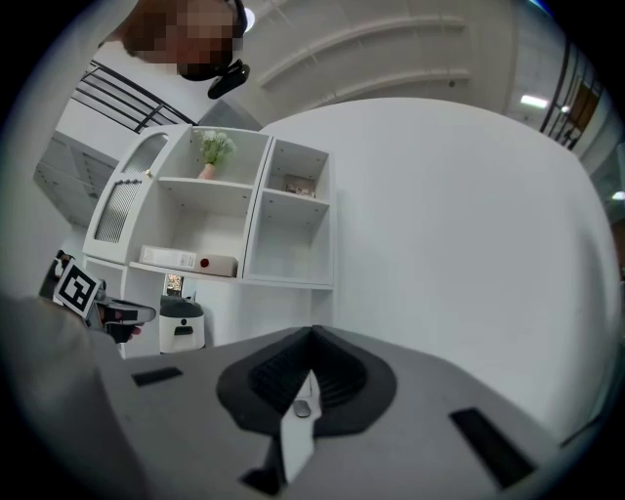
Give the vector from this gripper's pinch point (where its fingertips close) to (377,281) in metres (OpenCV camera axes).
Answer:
(0.284, 0.078, 0.489)

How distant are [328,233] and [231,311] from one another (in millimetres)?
1043

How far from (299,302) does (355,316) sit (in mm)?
312

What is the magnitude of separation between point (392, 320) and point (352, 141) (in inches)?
43.42

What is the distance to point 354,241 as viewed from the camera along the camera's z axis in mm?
696

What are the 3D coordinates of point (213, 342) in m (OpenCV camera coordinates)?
(-0.934, 0.857, 1.101)

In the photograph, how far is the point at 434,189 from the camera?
0.535 meters

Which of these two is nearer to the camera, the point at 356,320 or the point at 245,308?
the point at 356,320

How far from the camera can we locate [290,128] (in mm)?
1432

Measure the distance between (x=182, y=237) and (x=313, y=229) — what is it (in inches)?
24.60

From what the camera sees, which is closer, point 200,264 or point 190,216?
point 200,264

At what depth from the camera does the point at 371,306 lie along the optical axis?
0.583 metres

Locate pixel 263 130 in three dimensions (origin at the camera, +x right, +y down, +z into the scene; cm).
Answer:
(-81.8, -200.1, 196.6)

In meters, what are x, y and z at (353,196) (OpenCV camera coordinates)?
(0.219, -0.297, 0.759)

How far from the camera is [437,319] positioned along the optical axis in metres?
0.425

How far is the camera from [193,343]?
926 mm

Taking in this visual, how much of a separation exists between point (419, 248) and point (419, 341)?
0.369 m

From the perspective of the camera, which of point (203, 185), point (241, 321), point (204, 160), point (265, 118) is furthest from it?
point (265, 118)

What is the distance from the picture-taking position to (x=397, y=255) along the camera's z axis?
1.874 feet

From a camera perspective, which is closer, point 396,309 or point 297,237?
point 396,309

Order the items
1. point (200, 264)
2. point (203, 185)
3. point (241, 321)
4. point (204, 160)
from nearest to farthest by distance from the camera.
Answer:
point (200, 264) < point (203, 185) < point (204, 160) < point (241, 321)

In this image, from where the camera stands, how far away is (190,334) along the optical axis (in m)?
0.924

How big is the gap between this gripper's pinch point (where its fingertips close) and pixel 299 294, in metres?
0.711

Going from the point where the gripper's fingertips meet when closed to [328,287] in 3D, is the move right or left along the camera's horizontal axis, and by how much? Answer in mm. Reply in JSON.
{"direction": "right", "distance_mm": 58}

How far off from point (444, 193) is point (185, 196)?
1.119 m

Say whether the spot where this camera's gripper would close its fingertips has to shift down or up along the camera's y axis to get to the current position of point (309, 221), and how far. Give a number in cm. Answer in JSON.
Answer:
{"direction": "up", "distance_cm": 19.4}

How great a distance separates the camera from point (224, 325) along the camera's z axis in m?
1.077
